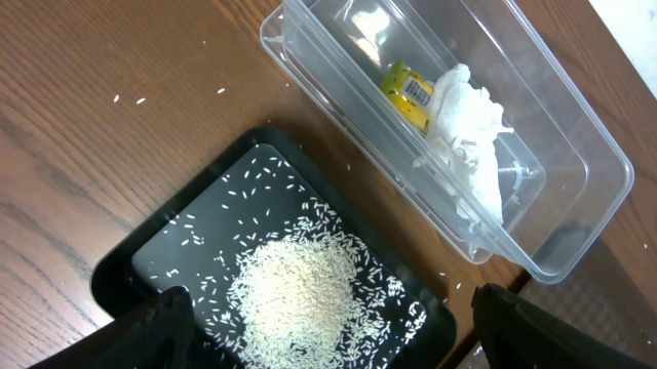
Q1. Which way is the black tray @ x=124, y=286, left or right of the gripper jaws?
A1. Going by the photo, left.

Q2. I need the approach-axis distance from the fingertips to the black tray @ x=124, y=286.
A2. About 136 millimeters, forward only.

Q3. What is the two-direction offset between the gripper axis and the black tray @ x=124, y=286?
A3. Move the gripper 169 millimeters to the left and 122 millimeters down.

